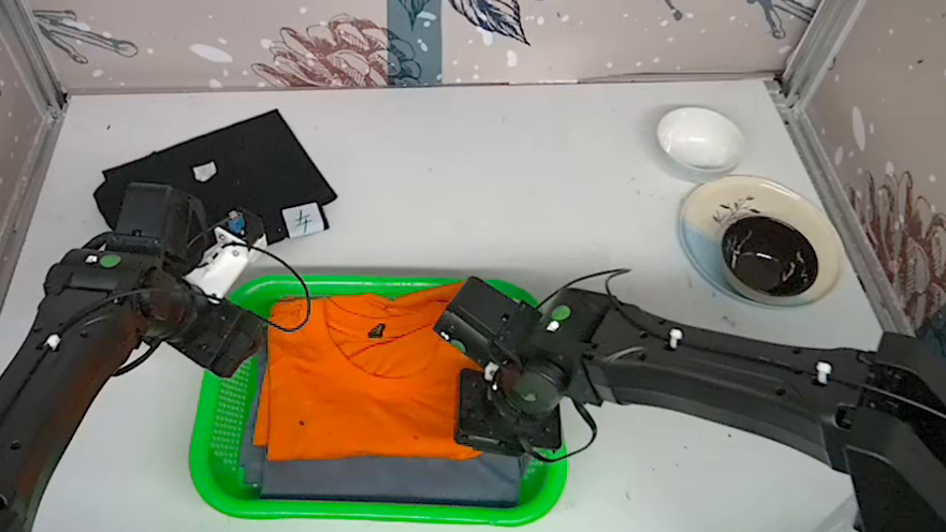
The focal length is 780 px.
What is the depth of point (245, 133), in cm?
118.1
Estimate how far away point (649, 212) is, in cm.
109.2
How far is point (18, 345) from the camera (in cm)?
96.8
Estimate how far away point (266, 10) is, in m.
1.18
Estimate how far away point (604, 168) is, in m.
1.13
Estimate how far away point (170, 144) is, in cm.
116.0
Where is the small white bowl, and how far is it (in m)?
(695, 138), 1.127 m
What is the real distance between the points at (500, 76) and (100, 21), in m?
0.63
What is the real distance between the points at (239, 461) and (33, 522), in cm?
40.1
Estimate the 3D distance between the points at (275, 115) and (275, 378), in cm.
44.7
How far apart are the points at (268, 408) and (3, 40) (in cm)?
68.4
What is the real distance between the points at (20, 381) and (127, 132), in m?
0.73
